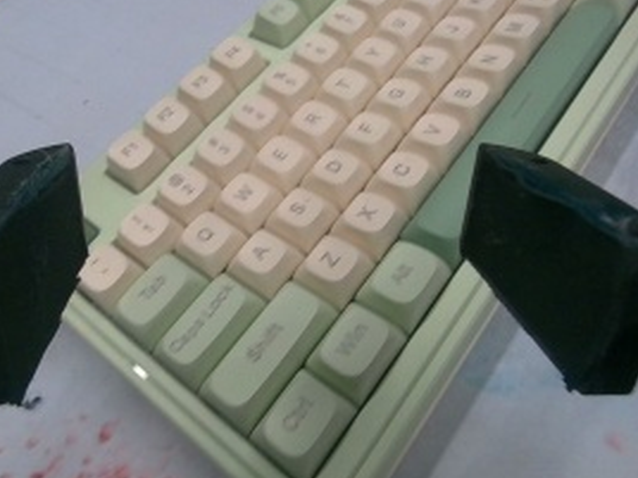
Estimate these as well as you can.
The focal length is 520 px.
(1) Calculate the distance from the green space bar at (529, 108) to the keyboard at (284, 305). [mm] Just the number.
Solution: 101
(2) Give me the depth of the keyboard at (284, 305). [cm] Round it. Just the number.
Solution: 14
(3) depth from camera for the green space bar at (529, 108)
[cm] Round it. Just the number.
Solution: 16
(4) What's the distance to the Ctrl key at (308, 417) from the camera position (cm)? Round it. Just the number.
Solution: 13
